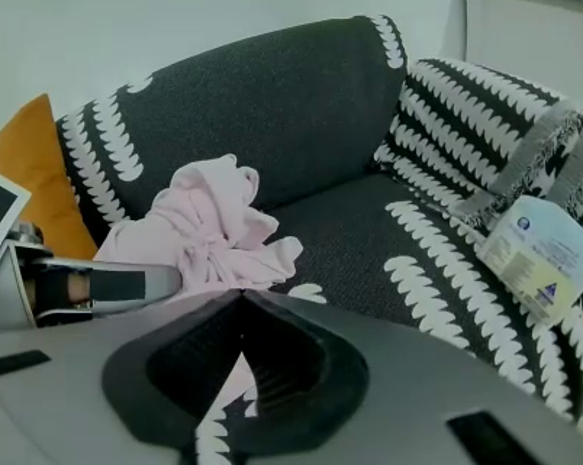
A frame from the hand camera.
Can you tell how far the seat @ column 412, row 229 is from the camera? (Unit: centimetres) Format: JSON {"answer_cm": 30.9}
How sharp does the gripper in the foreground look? Slightly blurry and soft
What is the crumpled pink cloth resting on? The pink cloth is resting on the sofa, which has a dark cover with white patterned stripes.
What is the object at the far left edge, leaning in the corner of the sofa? It is a mustard-orange cushion.
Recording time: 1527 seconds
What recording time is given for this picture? The recording time given is 1527 seconds.
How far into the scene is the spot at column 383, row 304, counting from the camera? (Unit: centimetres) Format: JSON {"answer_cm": 25.1}
